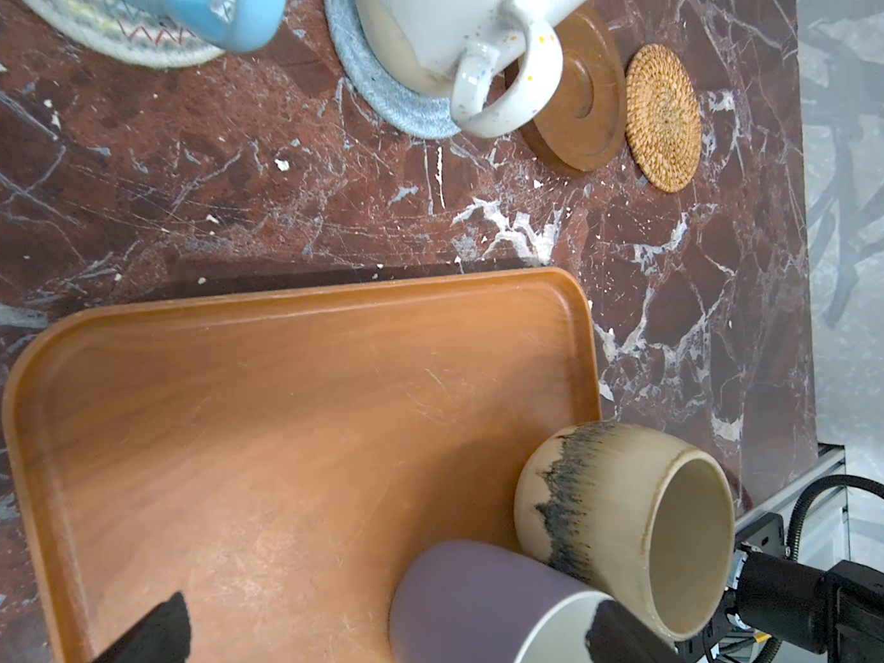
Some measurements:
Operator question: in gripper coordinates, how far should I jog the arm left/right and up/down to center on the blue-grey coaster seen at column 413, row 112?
Move the gripper 1.7 centimetres to the right and 10.4 centimetres up.
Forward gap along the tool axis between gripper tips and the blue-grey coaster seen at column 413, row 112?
Around 20.5 centimetres forward.
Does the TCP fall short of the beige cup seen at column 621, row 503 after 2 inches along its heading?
yes
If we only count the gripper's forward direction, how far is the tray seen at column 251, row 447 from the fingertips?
Something like 9.9 centimetres.
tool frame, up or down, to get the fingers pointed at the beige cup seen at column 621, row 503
In the tool frame, pointing straight at the beige cup seen at column 621, row 503 requires the gripper to move down.
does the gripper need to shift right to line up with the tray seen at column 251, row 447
no
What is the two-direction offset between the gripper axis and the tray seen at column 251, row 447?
To line the gripper up with the tray seen at column 251, row 447 in its own frame, it should move 5.9 centimetres to the left and 2.4 centimetres down.
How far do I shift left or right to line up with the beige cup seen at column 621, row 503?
I'd say 10.8 centimetres to the right.
